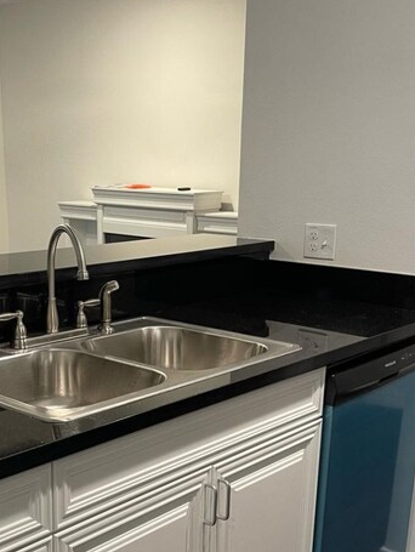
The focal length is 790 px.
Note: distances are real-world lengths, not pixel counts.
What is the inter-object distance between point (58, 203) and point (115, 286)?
401 cm

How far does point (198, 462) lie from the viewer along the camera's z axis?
5.21 ft

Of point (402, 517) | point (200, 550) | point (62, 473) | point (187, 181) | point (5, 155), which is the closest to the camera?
point (62, 473)

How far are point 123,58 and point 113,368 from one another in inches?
163

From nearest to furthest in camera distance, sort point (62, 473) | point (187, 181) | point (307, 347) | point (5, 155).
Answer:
point (62, 473)
point (307, 347)
point (187, 181)
point (5, 155)

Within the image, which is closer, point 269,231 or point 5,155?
point 269,231

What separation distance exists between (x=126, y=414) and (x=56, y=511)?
21cm

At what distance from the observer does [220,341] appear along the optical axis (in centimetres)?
208

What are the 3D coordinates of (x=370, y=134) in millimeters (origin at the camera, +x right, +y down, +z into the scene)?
(469, -405, 2419)

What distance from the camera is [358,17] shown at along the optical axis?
2.40 m

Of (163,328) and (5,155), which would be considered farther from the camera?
(5,155)

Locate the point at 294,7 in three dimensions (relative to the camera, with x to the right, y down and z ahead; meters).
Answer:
(0.25, -0.79, 2.50)

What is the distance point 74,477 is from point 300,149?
1.52 metres

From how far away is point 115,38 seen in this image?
5575 mm

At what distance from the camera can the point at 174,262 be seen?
7.55 ft

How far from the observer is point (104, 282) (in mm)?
2138

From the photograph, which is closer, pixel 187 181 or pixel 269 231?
pixel 269 231

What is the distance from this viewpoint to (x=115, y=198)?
5335mm

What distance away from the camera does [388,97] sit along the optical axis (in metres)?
2.38

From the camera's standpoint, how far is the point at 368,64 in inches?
94.4

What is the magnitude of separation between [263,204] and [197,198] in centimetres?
230

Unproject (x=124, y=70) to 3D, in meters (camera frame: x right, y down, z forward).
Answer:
(-0.58, -1.39, 5.59)

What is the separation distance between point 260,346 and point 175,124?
11.8 ft
